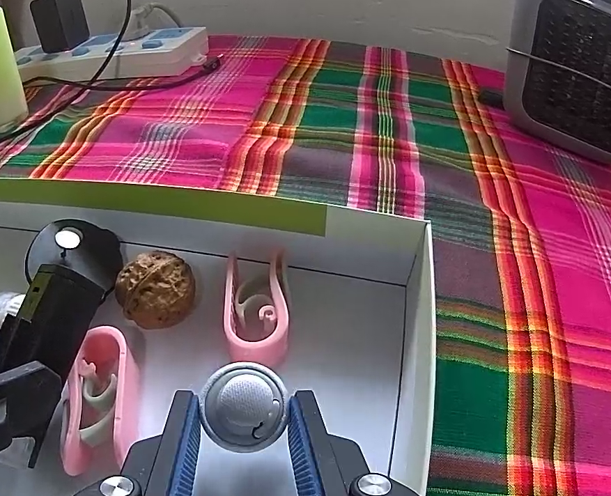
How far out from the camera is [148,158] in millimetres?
239

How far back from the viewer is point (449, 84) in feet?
1.124

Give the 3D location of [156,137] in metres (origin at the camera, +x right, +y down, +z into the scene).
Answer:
(-0.091, -0.071, 0.251)

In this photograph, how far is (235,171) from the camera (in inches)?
8.95

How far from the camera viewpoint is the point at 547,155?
0.270 meters

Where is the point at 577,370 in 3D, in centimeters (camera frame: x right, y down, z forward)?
(11.5, 4.5, 14.7)

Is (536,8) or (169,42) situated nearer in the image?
(536,8)

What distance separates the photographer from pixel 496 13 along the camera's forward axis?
413mm

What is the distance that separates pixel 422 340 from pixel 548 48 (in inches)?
9.47

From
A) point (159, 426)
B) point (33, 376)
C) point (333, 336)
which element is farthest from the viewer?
point (333, 336)

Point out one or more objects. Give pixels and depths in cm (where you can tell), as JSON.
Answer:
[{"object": "grey heater", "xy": [584, 67]}, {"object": "walnut", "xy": [156, 288], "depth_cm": 14.0}]

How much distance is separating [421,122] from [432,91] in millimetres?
64

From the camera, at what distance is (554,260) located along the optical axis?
19.1cm

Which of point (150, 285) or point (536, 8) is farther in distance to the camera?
point (536, 8)

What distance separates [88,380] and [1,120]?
28.6 cm

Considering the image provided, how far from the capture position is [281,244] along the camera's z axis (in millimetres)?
166

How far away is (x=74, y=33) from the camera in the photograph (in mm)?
355

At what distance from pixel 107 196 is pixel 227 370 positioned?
96 mm
